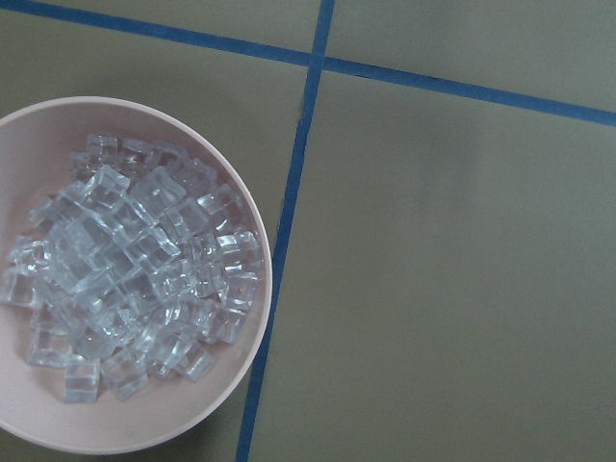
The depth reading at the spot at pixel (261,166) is 34.0 cm.
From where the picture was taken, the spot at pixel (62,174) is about 30.1 cm away.
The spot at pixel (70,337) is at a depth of 29.5 cm.
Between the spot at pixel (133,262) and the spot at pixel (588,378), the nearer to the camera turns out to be the spot at pixel (133,262).
